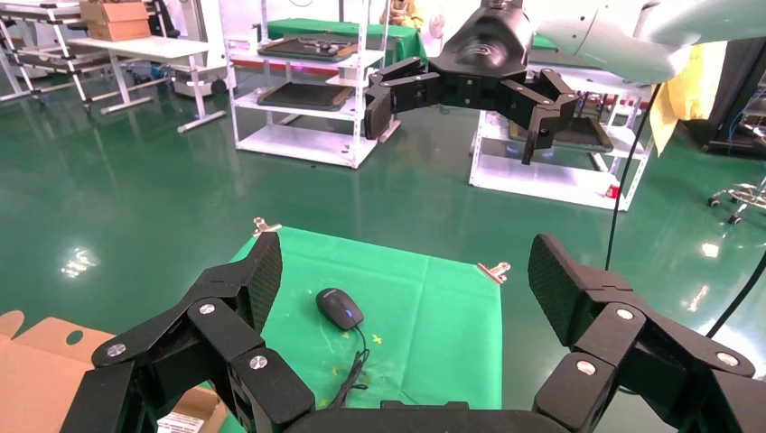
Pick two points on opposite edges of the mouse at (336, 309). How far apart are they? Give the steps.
Real span ≈ 5.5 cm
Edges: (328, 318), (350, 297)
Span in the image = √((350 − 328)² + (318 − 297)²) = 30 px
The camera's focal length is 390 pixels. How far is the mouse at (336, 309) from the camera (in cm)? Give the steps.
Distance = focal length × real span ÷ span in the image = 390 × 5.5 ÷ 30 = 71.5 cm
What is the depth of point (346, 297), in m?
0.737
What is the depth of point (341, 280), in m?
0.818
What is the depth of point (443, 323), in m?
0.739
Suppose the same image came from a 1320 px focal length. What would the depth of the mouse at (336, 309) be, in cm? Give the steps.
Distance = focal length × real span ÷ span in the image = 1320 × 5.5 ÷ 30 = 242.0 cm
